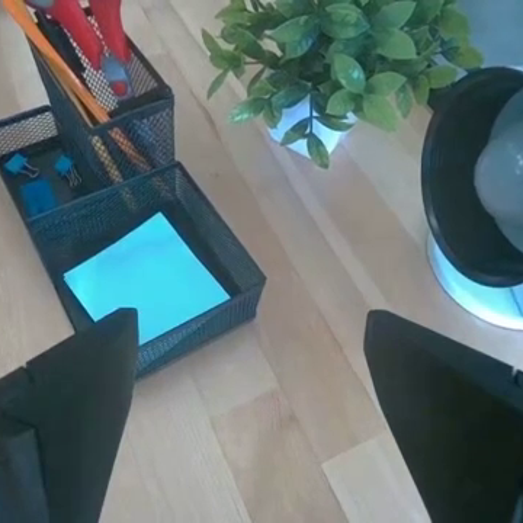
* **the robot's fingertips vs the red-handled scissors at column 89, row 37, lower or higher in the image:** lower
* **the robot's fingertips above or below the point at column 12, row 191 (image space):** below
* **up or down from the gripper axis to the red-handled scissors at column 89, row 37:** up
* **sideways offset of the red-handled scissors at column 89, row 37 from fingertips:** left by 7.6 cm
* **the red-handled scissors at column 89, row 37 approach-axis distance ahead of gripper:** 17.9 cm
